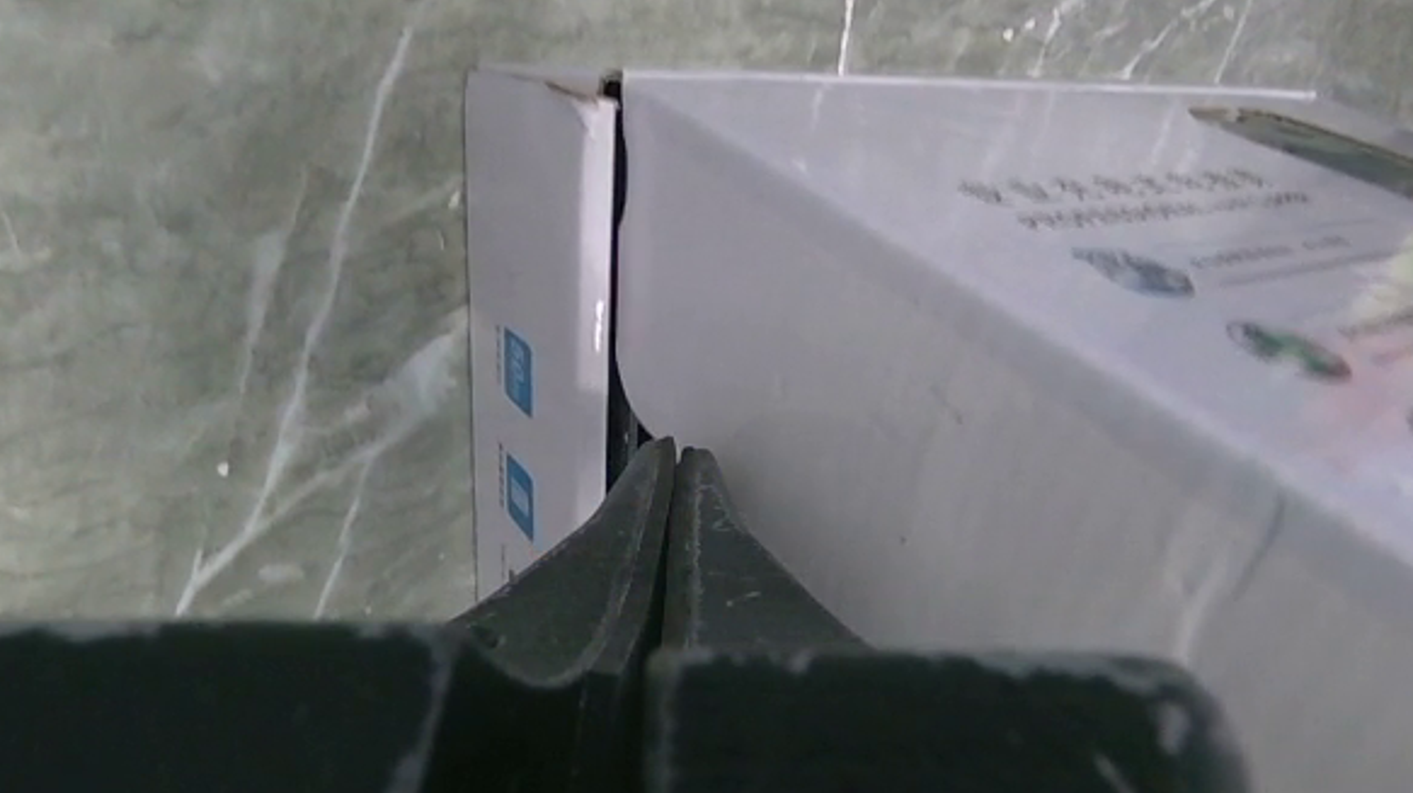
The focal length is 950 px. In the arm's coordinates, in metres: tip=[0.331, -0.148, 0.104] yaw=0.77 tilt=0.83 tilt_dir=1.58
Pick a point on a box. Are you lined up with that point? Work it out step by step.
Box: at (1048, 364)
Where the gripper would land, going straight down: (566, 395)
Offset right in the image ≈ 0.013 m
Offset up in the image ≈ 0.029 m
Image right, in the arm's axes = (cos(yaw), sin(yaw)) = (cos(0.77), sin(0.77)) = (0.718, 0.696)
Image up, in the arm's axes = (-sin(yaw), cos(yaw)) = (-0.696, 0.718)
Move = offset right · image right + offset up · image up = 0.013 · (0.718, 0.696) + 0.029 · (-0.696, 0.718) = (-0.011, 0.030) m
Goal = tip + move = (0.331, -0.148) + (-0.011, 0.030) = (0.320, -0.118) m
Distance to move = √((-0.011)² + 0.030²) = 0.032 m
Lined up (within 0.02 m)? 0.032 ≥ 0.02, so no
